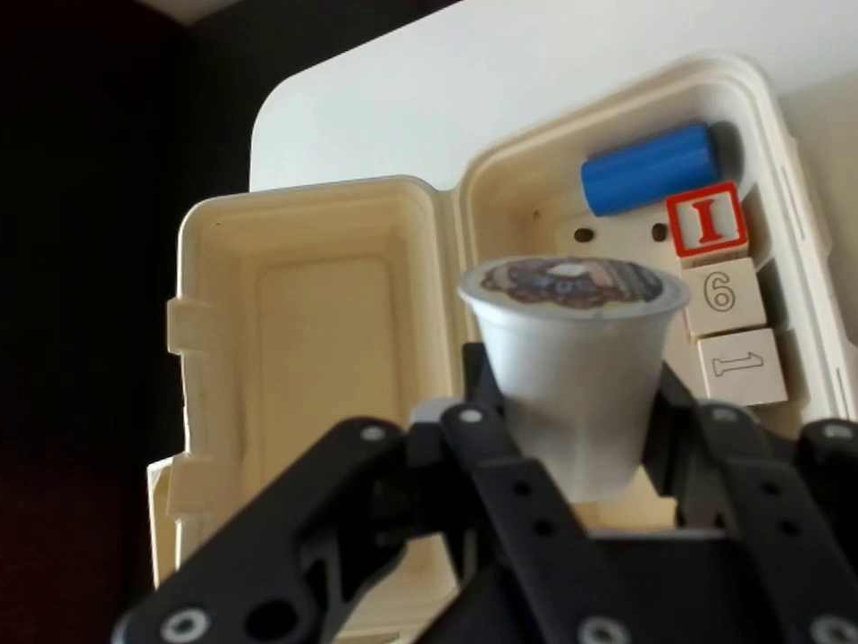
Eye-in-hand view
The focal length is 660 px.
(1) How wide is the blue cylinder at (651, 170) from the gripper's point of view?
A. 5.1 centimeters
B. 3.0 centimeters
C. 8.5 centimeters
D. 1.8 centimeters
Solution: B
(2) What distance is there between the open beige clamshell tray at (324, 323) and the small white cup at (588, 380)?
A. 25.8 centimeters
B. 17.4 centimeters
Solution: A
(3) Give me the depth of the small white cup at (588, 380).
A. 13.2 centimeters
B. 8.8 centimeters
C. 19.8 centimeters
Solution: A
